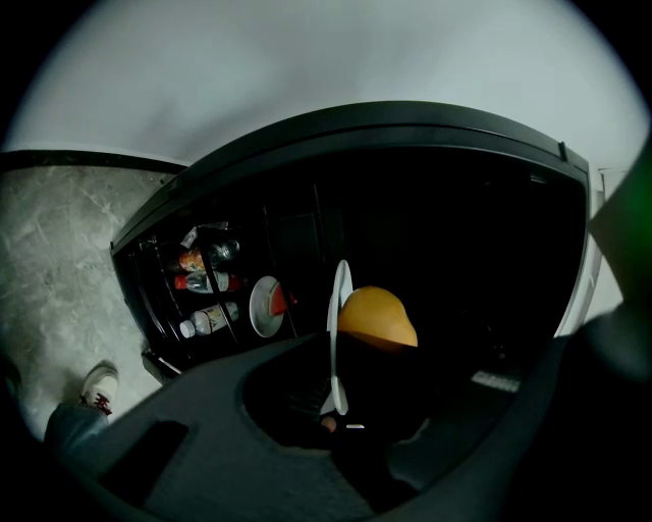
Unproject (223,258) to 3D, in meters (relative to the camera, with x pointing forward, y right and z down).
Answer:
(0.334, -0.255, -0.001)

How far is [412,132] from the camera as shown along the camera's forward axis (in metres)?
0.068

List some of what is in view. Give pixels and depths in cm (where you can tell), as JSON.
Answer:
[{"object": "white plate", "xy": [338, 306]}, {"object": "bottles", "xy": [204, 283], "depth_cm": 33.4}, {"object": "rounded yellow-orange food", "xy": [378, 317]}]

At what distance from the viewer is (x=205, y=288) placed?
1.115ft

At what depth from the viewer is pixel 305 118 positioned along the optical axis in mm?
75

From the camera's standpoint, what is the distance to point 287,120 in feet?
0.252

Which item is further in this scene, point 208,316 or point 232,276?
point 232,276

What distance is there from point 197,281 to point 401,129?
1.508ft

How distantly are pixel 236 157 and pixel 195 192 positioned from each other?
53mm

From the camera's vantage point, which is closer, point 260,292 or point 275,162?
point 275,162

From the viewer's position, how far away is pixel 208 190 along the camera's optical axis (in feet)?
0.326

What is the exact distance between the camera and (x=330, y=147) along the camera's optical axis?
0.080 meters

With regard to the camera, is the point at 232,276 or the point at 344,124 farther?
the point at 232,276

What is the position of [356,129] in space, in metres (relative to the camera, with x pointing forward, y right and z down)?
(0.074, 0.016, -0.076)

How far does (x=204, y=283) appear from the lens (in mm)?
334

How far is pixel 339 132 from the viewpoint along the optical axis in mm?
76

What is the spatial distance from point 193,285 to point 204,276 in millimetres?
38

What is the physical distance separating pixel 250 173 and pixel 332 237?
0.296 meters
